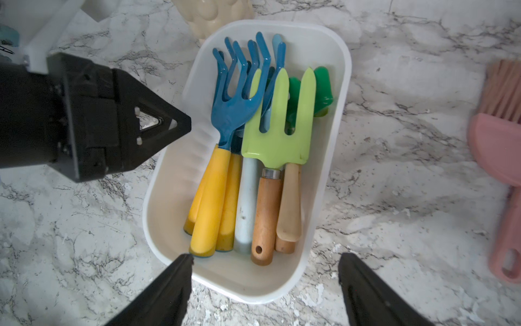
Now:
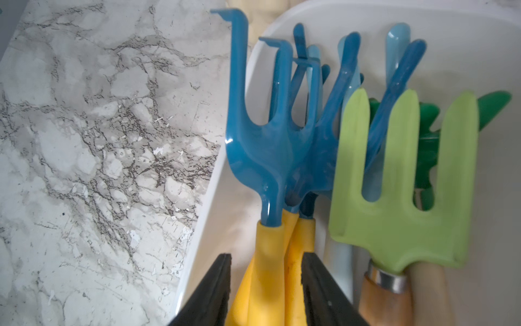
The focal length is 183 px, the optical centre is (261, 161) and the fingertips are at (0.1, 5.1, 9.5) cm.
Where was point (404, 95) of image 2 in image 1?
[280, 72]
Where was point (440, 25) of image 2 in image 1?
[294, 33]
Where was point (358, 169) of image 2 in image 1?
[258, 116]
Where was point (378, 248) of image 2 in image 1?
[265, 155]
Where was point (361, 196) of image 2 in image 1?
[258, 130]
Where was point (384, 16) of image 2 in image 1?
[269, 30]
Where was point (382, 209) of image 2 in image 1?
[269, 136]
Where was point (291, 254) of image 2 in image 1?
[229, 172]
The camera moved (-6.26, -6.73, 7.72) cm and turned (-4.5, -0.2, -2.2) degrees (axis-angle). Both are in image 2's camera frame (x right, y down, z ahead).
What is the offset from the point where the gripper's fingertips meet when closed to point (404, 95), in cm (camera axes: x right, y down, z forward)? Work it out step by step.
Same point in image 1: (280, 72)
Lens distortion: small
With the camera's turn undone = (280, 72) rotated by (4.5, 0.2, 2.2) degrees = (285, 54)
Parallax in x = 285 - 404 = -119 px
Pixels from centre = 285 - 261 = 24 px
Depth = (focal length * move right - pixels from centre * move ahead) / parallax = (183 * (-6.26) - 24 * 7.72) / (-119) = (-1145.58 - 185.28) / (-119) = -1330.86 / (-119) = 11.2 cm
Right of the camera ≈ 8.8 cm
Down from the camera ≈ -3.8 cm
From the fingertips = (right, down, depth) - fingertips = (8.8, -3.8, 11.2) - (0.1, 5.1, 9.5) = (8.7, -8.9, 1.7) cm
Would closing now pinch that exact spot? no
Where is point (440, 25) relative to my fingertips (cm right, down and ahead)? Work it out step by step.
Same point in image 1: (294, 33)
Lens distortion: small
With the camera's turn undone = (294, 33) rotated by (4.5, 0.2, 2.2) degrees = (302, 12)
Parallax in x = 302 - 440 = -138 px
Pixels from centre = 302 - 261 = 41 px
Depth = (focal length * move right - pixels from centre * move ahead) / parallax = (183 * (-6.26) - 41 * 7.72) / (-138) = (-1145.58 - 316.52) / (-138) = -1462.1 / (-138) = 10.6 cm
Right of the camera ≈ 10.4 cm
Down from the camera ≈ -7.4 cm
From the fingertips = (right, down, depth) - fingertips = (10.4, -7.4, 10.6) - (0.1, 5.1, 9.5) = (10.3, -12.5, 1.1) cm
Would closing now pinch that exact spot? no
